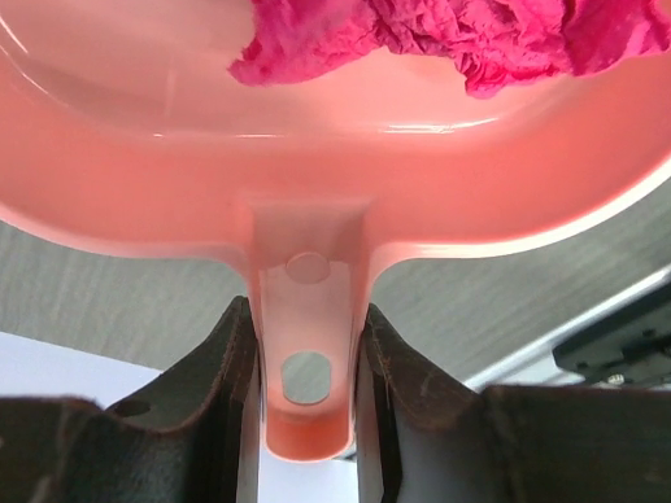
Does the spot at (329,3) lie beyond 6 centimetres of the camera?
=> Yes.
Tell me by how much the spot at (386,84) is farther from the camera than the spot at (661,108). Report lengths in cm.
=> 2.1 centimetres.
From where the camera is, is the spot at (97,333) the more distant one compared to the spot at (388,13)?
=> Yes.
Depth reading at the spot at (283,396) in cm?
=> 13.1 centimetres.
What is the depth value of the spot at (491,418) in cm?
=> 3.8 centimetres.
